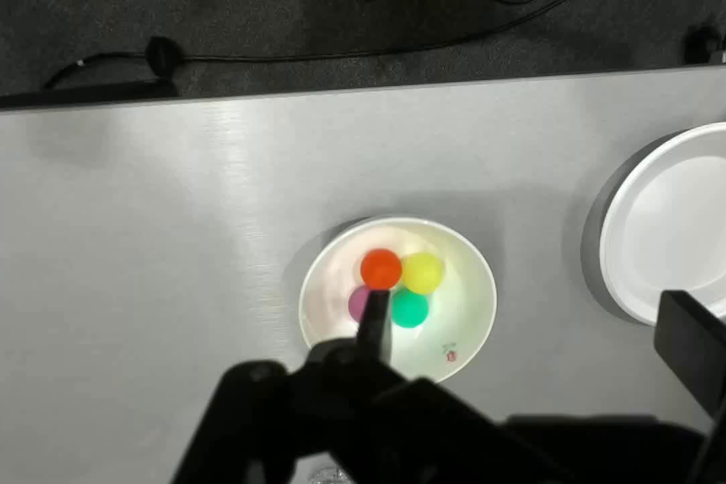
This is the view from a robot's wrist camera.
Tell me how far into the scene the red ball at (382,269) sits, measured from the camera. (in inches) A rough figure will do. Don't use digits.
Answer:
eighteen inches
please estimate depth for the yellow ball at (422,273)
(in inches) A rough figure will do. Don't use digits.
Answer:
eighteen inches
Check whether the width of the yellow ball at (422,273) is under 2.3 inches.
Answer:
yes
